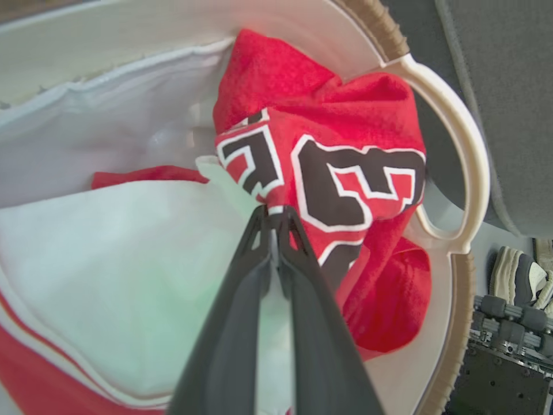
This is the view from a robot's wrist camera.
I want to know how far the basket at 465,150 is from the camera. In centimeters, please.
The depth is 13.5 centimeters.

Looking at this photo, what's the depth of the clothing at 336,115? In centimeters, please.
12.5 centimeters.

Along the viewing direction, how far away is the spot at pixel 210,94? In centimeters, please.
Somewhere near 14.9 centimeters.

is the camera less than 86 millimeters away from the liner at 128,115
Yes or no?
no

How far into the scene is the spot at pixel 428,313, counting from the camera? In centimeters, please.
Looks like 18.3 centimeters.

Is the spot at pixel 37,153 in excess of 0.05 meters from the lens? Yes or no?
yes

